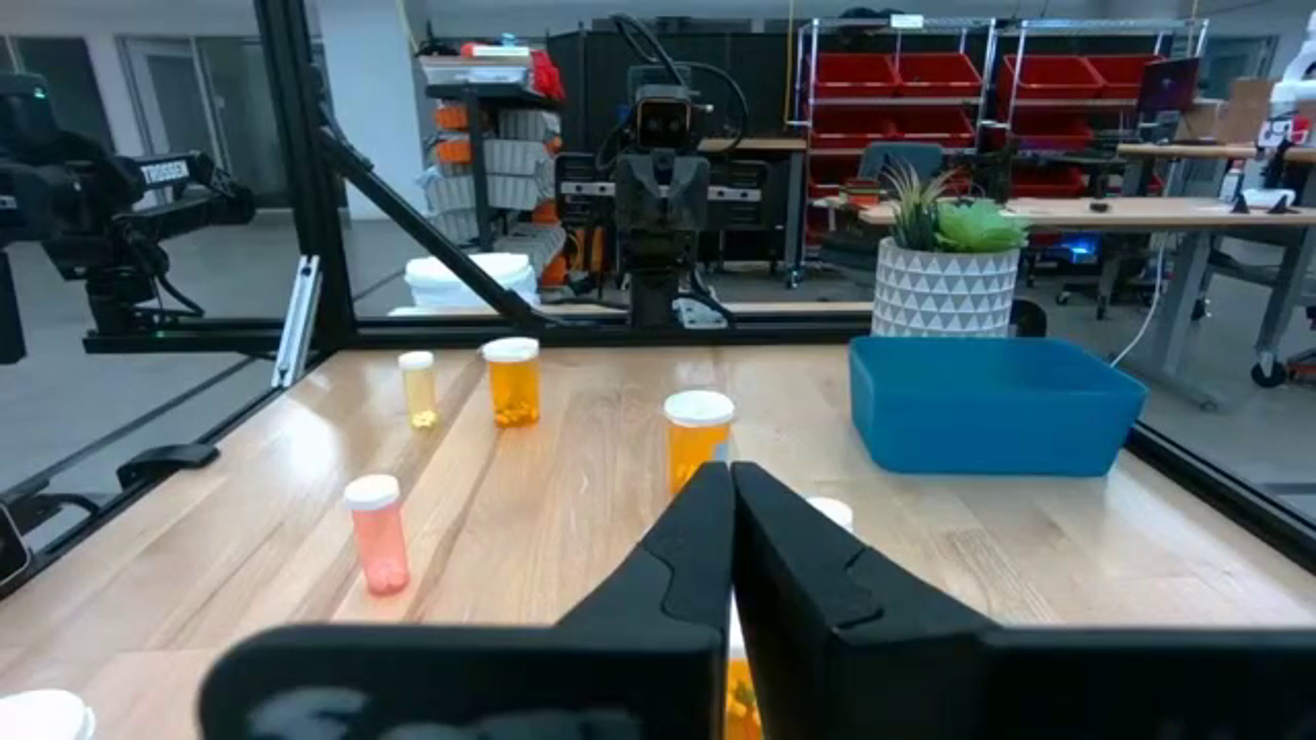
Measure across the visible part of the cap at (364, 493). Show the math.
Physical span ≈ 2.7 cm
Edges: (344, 493), (399, 493)
Span in the image = 399 - 344 = 55 px
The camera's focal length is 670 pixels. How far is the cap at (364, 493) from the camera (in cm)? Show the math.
Distance = focal length × physical span / span in the image = 670 × 2.7 / 55 = 32.9 cm
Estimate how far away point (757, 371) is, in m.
0.683
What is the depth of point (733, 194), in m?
0.574
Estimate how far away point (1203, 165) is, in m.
3.421
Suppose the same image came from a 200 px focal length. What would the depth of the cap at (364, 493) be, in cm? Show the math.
Distance = focal length × physical span / span in the image = 200 × 2.7 / 55 = 9.8 cm
